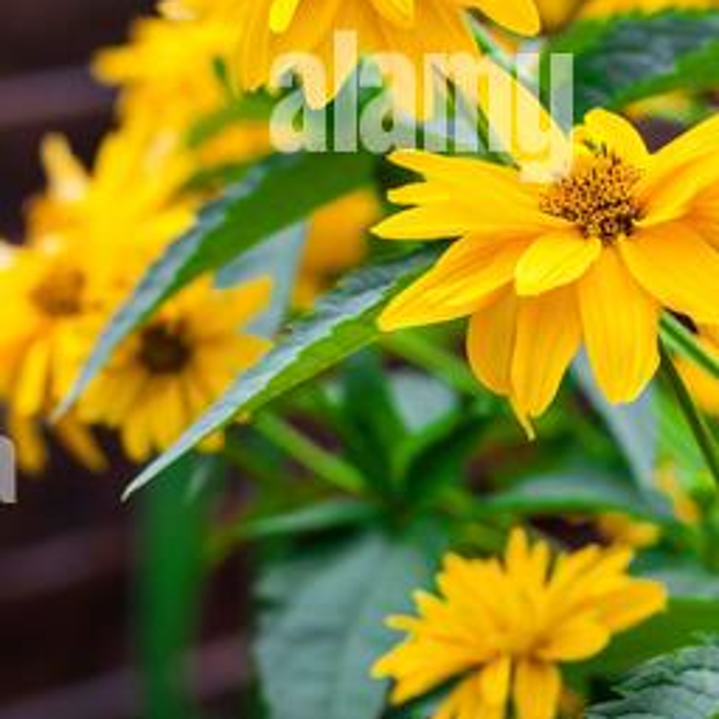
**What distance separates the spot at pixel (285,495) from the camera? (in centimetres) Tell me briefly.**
It's about 79.4 cm away.

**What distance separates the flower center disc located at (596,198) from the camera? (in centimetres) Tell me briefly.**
It's about 55.0 cm away.

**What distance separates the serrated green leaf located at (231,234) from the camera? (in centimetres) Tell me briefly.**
It's about 64.9 cm away.

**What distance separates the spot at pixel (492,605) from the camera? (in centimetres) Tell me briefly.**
It's about 63.0 cm away.

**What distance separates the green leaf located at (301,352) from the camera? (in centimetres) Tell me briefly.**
It's about 54.7 cm away.

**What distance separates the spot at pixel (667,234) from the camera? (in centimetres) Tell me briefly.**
It's about 54.0 cm away.

